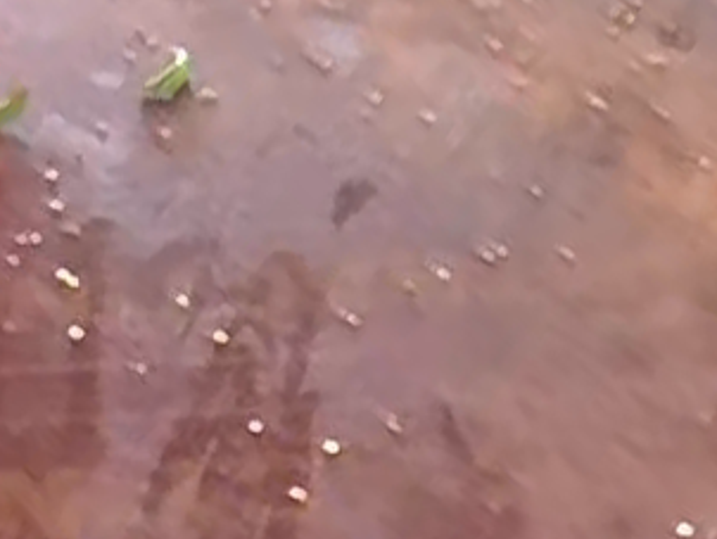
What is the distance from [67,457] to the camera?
50.0 cm

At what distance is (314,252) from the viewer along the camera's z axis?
0.581 metres

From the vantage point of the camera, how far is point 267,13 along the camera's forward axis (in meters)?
0.721

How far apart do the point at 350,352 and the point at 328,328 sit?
0.046 feet

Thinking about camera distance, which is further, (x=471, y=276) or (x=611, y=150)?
(x=611, y=150)

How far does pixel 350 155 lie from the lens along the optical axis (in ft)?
2.070

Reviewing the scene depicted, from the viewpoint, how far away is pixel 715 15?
721 mm

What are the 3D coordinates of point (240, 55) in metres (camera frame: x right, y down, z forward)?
(-0.052, -0.094, 0.691)

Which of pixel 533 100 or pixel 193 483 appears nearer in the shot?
pixel 193 483

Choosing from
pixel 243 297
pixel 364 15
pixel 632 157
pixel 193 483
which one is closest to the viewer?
pixel 193 483

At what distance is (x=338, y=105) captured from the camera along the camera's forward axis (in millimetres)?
660

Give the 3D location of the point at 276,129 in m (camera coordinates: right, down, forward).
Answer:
(-0.034, -0.057, 0.643)

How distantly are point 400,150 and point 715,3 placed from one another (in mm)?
186

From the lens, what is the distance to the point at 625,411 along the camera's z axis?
52.2cm

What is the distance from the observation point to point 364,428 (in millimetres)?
513

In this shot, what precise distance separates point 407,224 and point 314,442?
0.400 feet

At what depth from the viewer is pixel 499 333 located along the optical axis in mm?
552

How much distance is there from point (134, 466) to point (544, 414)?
136 mm

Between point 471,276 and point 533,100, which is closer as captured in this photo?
point 471,276

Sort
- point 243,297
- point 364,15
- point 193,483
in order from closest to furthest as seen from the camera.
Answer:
1. point 193,483
2. point 243,297
3. point 364,15

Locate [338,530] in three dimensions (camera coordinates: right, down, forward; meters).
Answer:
(-0.006, 0.081, 0.479)

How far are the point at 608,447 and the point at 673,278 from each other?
9.8 centimetres
